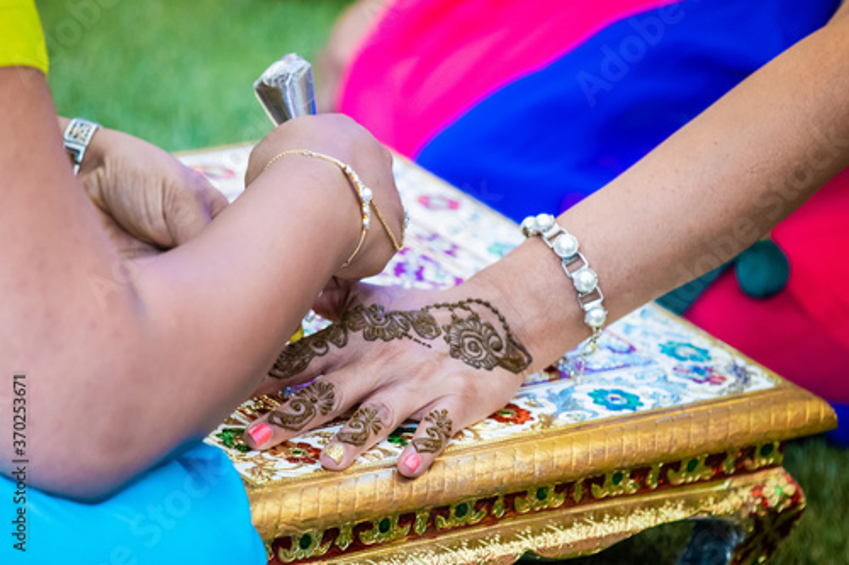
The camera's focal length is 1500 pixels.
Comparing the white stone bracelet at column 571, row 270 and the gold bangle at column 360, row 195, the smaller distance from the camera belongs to the gold bangle.
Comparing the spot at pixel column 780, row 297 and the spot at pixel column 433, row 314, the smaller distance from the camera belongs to the spot at pixel column 433, row 314.
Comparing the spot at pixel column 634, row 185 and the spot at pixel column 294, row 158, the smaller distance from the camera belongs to the spot at pixel column 294, row 158.
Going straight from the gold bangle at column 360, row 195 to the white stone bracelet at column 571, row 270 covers 6.0 inches.
